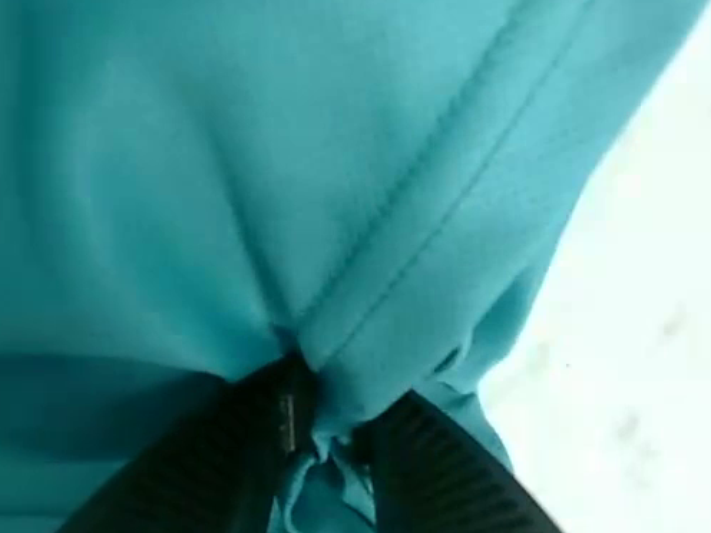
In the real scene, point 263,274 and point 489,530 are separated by 6.4 centimetres, point to point.
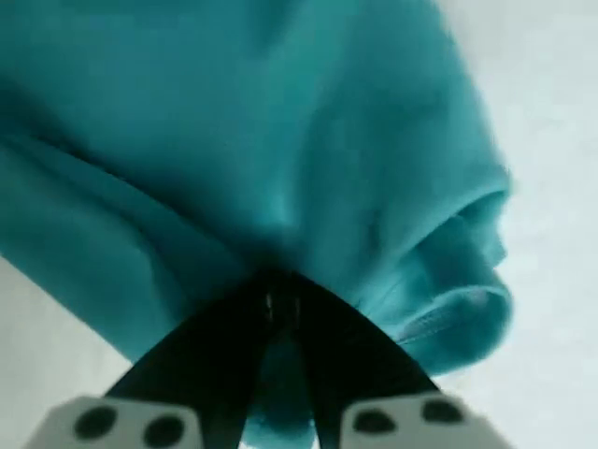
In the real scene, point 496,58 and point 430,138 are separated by 3.3 centimetres, point to point.
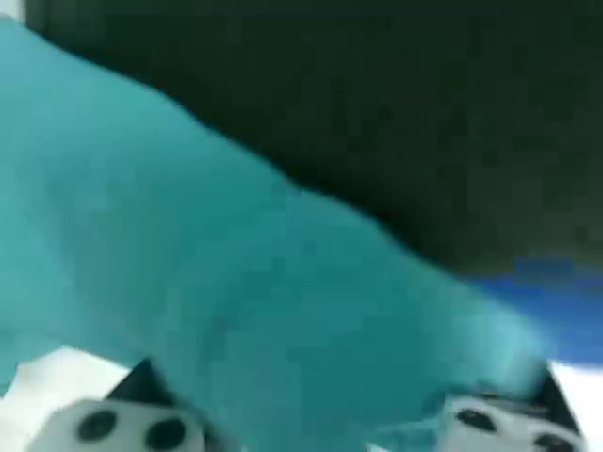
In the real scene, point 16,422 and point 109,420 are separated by 13.3 centimetres, point to point.
